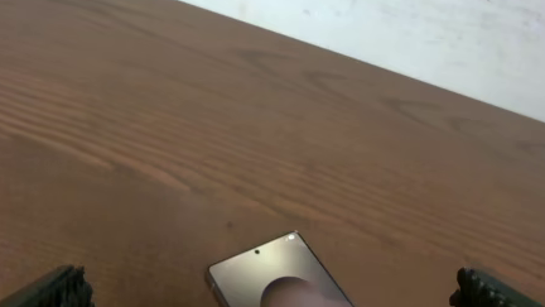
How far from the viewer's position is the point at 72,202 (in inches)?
11.02

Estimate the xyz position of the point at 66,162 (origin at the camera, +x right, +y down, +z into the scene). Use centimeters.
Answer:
(-15.1, 0.6, 30.4)

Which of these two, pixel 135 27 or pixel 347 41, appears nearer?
pixel 135 27

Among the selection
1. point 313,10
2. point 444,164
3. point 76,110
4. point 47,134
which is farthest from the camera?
point 313,10

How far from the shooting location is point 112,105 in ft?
1.203

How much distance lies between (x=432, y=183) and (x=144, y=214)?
0.945 feet

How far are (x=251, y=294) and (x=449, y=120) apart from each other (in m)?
0.407

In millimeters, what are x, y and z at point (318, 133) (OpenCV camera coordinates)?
(48, -21, 430)

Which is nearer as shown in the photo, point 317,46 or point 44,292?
point 44,292

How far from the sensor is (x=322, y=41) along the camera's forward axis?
23.16 inches

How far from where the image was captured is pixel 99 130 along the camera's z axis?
1.111 feet

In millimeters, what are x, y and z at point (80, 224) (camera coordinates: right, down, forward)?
(-125, 46, 269)

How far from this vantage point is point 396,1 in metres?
0.548

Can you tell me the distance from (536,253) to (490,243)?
0.053 meters

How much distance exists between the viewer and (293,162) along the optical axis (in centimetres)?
38.1

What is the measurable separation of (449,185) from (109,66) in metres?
0.371

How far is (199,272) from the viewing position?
0.268m

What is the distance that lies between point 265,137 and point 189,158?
0.085 meters

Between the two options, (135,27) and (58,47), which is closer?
(58,47)

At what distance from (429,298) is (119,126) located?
284 millimetres

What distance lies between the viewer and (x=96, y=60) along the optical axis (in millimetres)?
413

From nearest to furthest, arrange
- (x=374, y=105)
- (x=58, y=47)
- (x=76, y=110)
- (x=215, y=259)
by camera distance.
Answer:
(x=215, y=259) → (x=76, y=110) → (x=58, y=47) → (x=374, y=105)

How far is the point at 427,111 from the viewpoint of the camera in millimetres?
546
